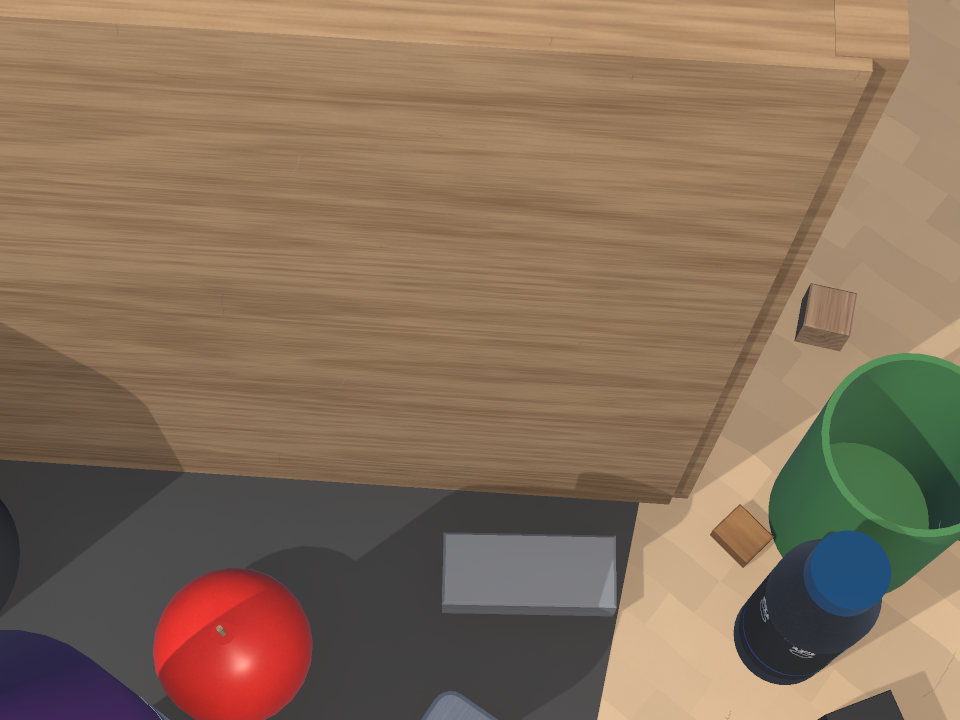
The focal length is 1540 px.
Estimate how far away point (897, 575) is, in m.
0.66
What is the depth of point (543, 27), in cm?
36.7
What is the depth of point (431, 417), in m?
0.62
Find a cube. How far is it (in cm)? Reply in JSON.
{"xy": [825, 317], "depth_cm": 73.0}
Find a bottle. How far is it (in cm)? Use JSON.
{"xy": [812, 607], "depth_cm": 58.9}
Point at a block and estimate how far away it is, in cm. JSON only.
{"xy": [741, 535], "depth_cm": 70.3}
